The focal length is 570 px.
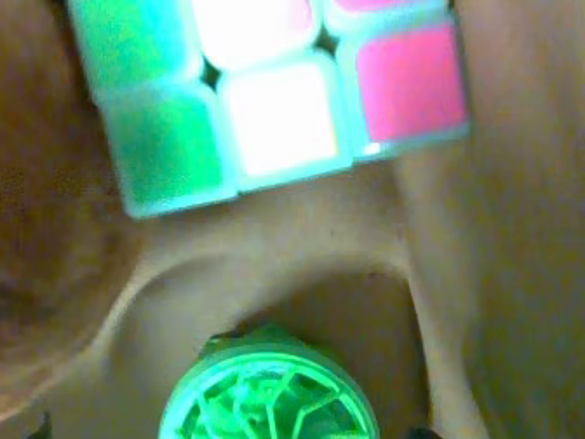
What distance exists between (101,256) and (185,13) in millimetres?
42

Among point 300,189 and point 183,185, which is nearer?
point 183,185

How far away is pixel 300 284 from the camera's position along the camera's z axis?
0.151 meters

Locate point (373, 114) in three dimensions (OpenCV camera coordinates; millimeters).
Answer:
(12, -16, 92)

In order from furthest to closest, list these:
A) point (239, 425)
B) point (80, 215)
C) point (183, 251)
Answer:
point (183, 251) > point (239, 425) > point (80, 215)

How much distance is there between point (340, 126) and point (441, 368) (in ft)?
0.273

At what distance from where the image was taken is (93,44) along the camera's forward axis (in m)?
0.088

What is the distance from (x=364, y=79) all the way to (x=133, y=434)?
11.6cm

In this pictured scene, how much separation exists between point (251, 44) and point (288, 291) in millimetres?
77

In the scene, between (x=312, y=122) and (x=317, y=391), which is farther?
(x=317, y=391)

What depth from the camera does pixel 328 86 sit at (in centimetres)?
9.1

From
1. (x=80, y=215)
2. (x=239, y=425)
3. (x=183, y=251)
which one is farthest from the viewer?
(x=183, y=251)

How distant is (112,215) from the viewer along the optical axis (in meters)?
0.094

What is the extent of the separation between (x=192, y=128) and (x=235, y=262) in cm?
6.4

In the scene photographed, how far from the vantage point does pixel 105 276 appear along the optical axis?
9.7cm

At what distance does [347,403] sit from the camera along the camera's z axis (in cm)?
12.5

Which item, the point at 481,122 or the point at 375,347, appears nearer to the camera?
the point at 481,122

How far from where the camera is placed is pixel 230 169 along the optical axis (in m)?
0.092

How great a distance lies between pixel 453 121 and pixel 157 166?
0.047 m

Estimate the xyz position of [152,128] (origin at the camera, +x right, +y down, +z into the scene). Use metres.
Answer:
(-0.023, -0.015, 0.090)

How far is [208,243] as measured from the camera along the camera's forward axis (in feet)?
0.485

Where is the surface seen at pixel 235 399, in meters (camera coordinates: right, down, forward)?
(-0.013, 0.041, 0.125)

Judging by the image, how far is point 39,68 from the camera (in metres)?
0.082
